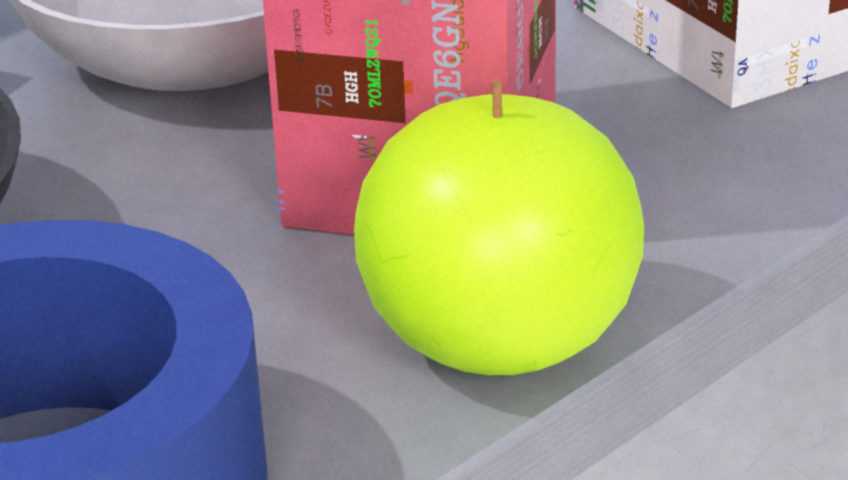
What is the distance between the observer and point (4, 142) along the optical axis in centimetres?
55.3

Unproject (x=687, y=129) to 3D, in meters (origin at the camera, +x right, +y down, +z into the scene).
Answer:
(0.088, -0.037, 0.615)

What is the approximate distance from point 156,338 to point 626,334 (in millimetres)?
134

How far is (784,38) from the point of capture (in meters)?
0.622

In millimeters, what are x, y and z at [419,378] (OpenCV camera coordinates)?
(-1, 38, 502)

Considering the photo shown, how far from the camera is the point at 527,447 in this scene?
1.592 ft

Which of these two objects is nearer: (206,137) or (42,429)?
(42,429)

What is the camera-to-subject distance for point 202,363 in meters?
0.429

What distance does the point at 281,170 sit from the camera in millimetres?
558

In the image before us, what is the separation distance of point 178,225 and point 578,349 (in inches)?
5.92

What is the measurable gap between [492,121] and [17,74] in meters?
0.252

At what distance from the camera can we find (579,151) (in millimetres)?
471

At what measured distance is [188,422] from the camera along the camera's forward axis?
0.410 meters

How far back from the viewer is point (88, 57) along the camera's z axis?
61.6 cm

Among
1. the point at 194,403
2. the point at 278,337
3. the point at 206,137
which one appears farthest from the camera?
the point at 206,137

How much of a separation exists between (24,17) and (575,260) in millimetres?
252

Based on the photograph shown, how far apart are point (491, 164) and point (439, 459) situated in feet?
0.252

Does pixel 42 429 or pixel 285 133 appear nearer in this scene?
pixel 42 429

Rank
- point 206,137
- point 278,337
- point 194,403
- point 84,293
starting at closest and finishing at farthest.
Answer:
point 194,403
point 84,293
point 278,337
point 206,137

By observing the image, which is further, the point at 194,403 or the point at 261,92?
the point at 261,92

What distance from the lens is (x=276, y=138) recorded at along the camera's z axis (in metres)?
0.552

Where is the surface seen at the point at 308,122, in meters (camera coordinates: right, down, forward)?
(-0.034, -0.035, 0.546)

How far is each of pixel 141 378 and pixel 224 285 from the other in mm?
43
